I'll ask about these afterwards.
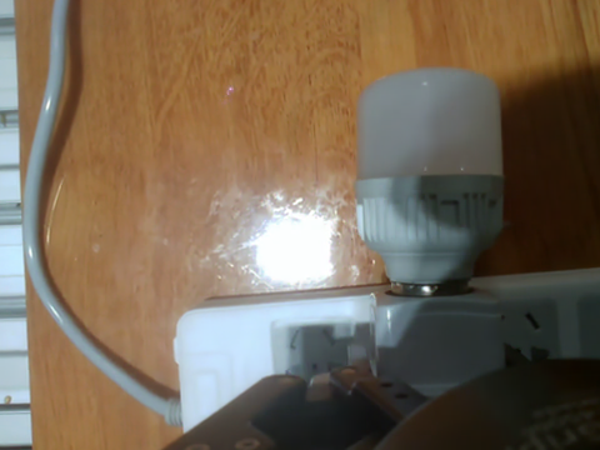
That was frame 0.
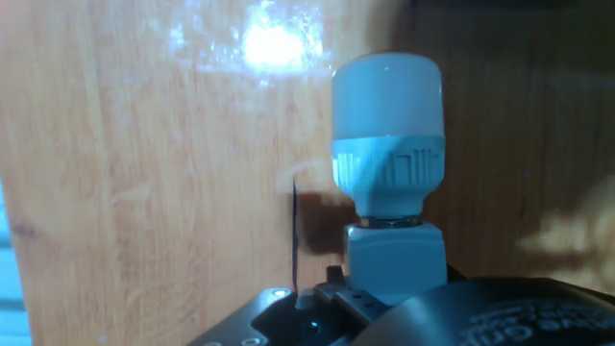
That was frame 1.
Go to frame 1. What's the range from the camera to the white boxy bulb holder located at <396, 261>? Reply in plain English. It's roughly 0.142 meters from the lens.
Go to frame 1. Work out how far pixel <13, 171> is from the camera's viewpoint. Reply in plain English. 0.243 meters from the camera.
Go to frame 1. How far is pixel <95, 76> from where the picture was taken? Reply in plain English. Roughly 0.224 meters.
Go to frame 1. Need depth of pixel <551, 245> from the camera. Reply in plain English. Around 0.250 meters.
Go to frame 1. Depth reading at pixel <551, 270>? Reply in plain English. 0.255 meters, roughly.
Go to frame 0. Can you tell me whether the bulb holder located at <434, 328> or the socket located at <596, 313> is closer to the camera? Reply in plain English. It's the bulb holder.
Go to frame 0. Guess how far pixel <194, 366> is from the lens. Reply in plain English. 0.242 meters, roughly.
